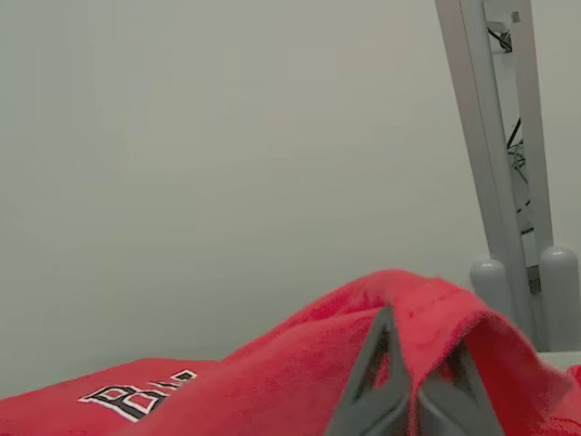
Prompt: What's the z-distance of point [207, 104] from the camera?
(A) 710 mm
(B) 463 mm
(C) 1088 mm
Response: B

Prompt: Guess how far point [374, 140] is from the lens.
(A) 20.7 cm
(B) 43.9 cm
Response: B

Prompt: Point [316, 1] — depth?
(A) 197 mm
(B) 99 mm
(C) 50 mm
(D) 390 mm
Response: D

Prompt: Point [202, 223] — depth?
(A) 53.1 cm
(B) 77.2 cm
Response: A

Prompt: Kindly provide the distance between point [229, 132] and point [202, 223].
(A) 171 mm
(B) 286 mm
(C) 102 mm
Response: C

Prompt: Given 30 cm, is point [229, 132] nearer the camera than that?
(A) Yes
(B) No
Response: B

